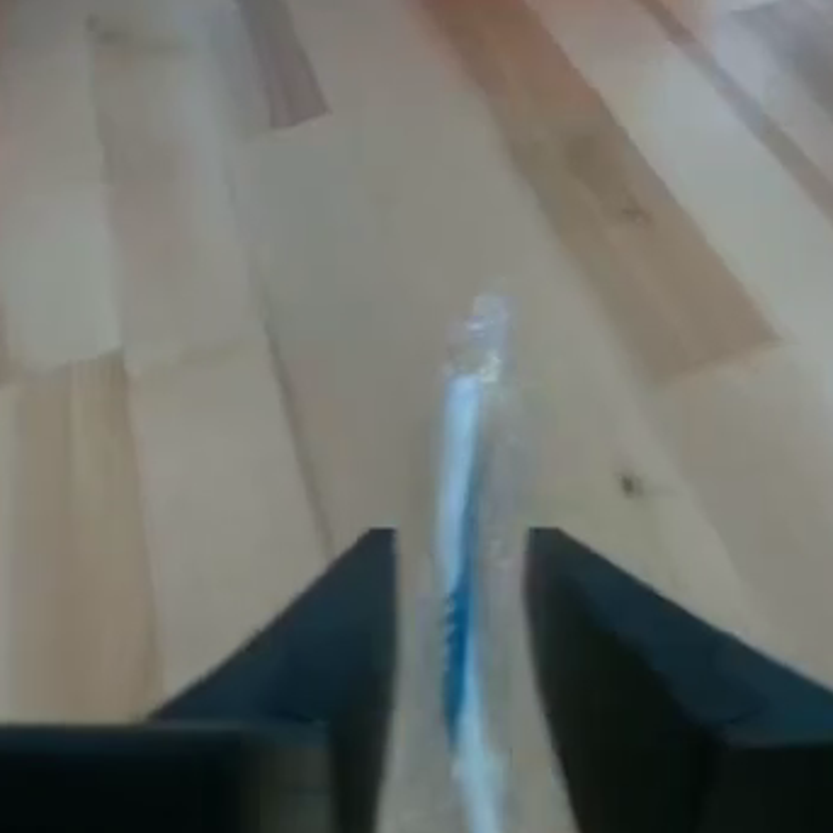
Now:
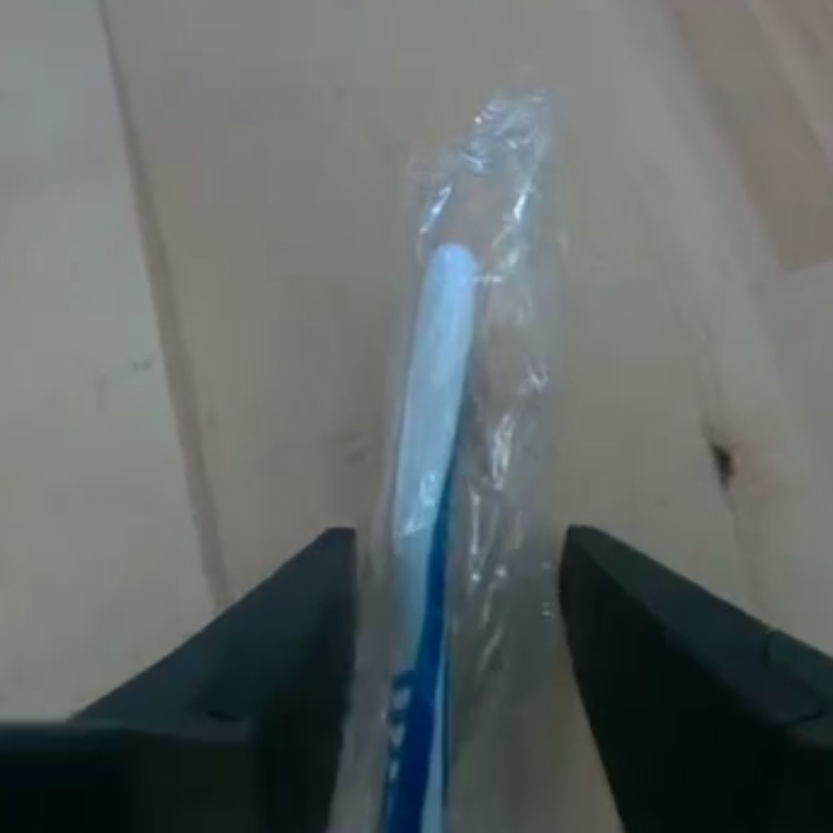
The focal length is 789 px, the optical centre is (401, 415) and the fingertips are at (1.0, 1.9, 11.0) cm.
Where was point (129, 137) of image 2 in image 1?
[268, 332]
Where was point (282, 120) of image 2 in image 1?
[359, 317]
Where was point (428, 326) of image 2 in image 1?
[452, 415]
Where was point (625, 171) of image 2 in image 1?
[556, 331]
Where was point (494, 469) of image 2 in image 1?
[495, 485]
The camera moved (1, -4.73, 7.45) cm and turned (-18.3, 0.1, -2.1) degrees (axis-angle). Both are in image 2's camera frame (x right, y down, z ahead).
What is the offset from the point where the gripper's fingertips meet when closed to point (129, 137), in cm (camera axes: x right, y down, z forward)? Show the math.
Match in image 1: (268, 332)
Lens distortion: small
Corrected for the turn = (268, 332) rotated by (18.3, -0.1, 2.1) degrees = (263, 53)
Disparity in x = 263 - 129 = 134 px
Pixels from centre = 263 - 401 = -138 px
Depth = (focal length * move right - pixels from centre * move ahead) / disparity = (789 * 1 - (-138) * 7.45) / 134 = (789 - (-1028.1)) / 134 = 1817.1 / 134 = 13.6 cm
Right of the camera = (x - centre x) * depth / focal length = (129 - 401) * 13.6 / 789 = -4.7 cm
Down from the camera = (y - centre y) * depth / focal length = (137 - 415) * 13.6 / 789 = -4.8 cm
Offset = (right, down, depth) - fingertips = (-4.7, -4.8, 13.6) - (1.0, 1.9, 11.0) = (-5.7, -6.7, 2.6) cm
Would the fingertips close on that exact spot? no
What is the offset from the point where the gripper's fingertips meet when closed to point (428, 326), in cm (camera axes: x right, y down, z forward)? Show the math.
Match in image 1: (452, 415)
Lens distortion: small
Corrected for the turn = (452, 415) rotated by (18.3, -0.1, 2.1) degrees = (458, 156)
Disparity in y = 156 - 326 = -170 px
Pixels from centre = 156 - 415 = -259 px
Depth = (focal length * move down - pixels from centre * move ahead) / disparity = (789 * (-4.73) - (-259) * 7.45) / (-170) = (-3731.97 - (-1929.55)) / (-170) = -1802.42 / (-170) = 10.6 cm
Right of the camera = (x - centre x) * depth / focal length = (428 - 401) * 10.6 / 789 = 0.4 cm
Down from the camera = (y - centre y) * depth / focal length = (326 - 415) * 10.6 / 789 = -1.2 cm
Offset = (right, down, depth) - fingertips = (0.4, -1.2, 10.6) - (1.0, 1.9, 11.0) = (-0.6, -3.1, -0.4) cm
Would the fingertips close on that exact spot? no
